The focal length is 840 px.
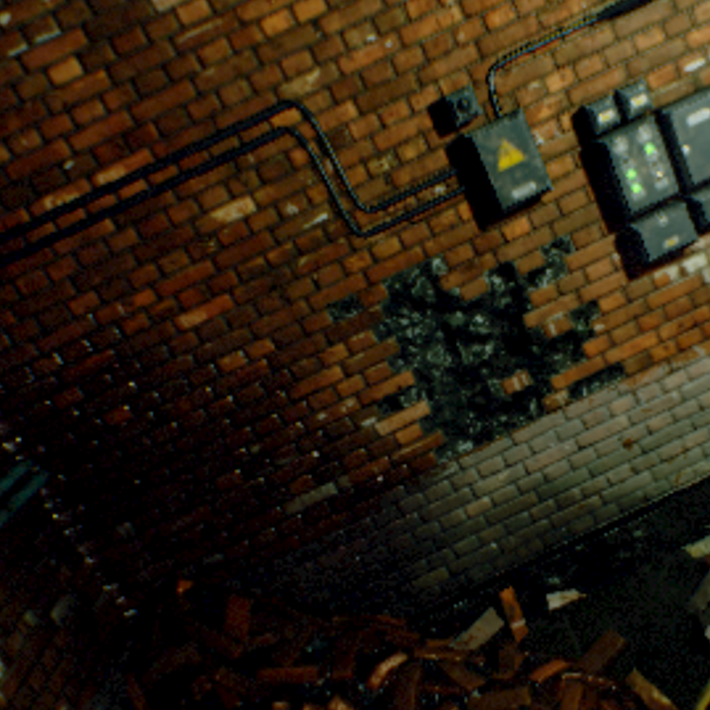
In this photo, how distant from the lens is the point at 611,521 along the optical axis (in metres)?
4.54

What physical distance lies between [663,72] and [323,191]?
174cm

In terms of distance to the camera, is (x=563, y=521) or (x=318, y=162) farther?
(x=563, y=521)

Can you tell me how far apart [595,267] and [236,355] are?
6.12 ft

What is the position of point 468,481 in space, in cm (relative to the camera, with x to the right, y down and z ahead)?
(64, 70, 450)

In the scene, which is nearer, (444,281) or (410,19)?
(410,19)

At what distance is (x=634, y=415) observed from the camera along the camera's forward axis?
14.4 feet

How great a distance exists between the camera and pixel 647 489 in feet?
14.7

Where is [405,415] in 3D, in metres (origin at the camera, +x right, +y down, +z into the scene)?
(0.29, 0.33, 4.43)

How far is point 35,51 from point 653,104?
283 centimetres

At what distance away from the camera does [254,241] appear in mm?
4251

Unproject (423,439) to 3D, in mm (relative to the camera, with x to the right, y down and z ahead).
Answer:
(391, 459, 4456)

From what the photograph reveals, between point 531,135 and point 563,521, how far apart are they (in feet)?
6.78

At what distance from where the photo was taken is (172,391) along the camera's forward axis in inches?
174

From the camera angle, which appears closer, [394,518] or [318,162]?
[318,162]

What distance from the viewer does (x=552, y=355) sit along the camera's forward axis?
4.34 m

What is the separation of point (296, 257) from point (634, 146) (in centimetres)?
170

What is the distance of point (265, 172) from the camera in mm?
4179

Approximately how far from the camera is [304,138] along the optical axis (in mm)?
4111

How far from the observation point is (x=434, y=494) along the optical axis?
452 cm

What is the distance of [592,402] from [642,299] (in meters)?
0.60
